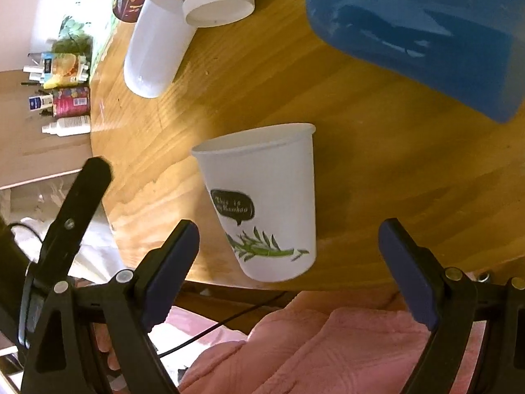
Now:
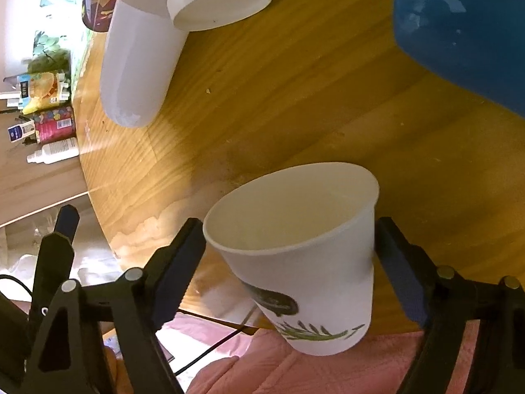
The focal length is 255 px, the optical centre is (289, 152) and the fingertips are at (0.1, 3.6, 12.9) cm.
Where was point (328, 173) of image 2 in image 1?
[283, 130]
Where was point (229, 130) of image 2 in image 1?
[218, 102]
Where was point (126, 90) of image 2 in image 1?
[147, 67]
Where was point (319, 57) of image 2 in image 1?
[283, 48]
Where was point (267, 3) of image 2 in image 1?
[252, 10]
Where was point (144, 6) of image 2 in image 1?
[166, 6]
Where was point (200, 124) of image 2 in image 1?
[198, 98]
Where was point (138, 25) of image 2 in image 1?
[160, 19]
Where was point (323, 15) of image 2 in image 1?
[289, 19]
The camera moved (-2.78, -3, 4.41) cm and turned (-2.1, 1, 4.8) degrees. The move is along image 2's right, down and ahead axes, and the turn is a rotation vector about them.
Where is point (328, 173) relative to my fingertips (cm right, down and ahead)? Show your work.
Same point in image 1: (283, 130)
Lens distortion: small
Without the rotation = (283, 130) rotated by (2.1, -1, -4.8) degrees = (276, 121)
Parallax in x = 276 − 328 = -52 px
Pixels from centre = 276 − 289 = -13 px
Depth = (focal length × move right − pixels from centre × move ahead) ÷ parallax = (255 × (-2.78) − (-13) × 4.41) ÷ (-52) = (-708.9 − (-57.33)) ÷ (-52) = -651.57 ÷ (-52) = 12.5 cm
Right of the camera = (x − centre x) × depth ÷ focal length = (328 − 289) × 12.5 ÷ 255 = 1.9 cm
Down from the camera = (y − centre y) × depth ÷ focal length = (173 − 152) × 12.5 ÷ 255 = 1.0 cm
From the fingertips = (right, down, depth) − fingertips = (1.9, 1.0, 12.5) − (0.1, 3.6, 12.9) = (1.8, -2.6, -0.4) cm
Between the fingers? no
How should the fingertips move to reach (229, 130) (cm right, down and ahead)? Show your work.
Same point in image 1: (218, 102)
Lens distortion: small
Without the rotation = (218, 102) rotated by (2.1, -1, -4.8) degrees = (208, 98)
Parallax in y = 98 − 130 = -32 px
Pixels from centre = 98 − 152 = -54 px
Depth = (focal length × move down − pixels from centre × move ahead) ÷ parallax = (255 × (-3) − (-54) × 4.41) ÷ (-32) = (-765 − (-238.14)) ÷ (-32) = -526.86 ÷ (-32) = 16.5 cm
Right of the camera = (x − centre x) × depth ÷ focal length = (229 − 289) × 16.5 ÷ 255 = -3.9 cm
Down from the camera = (y − centre y) × depth ÷ focal length = (130 − 152) × 16.5 ÷ 255 = -1.4 cm
From the fingertips = (right, down, depth) − fingertips = (-3.9, -1.4, 16.5) − (0.1, 3.6, 12.9) = (-4.0, -5.0, 3.6) cm
Between the fingers? no
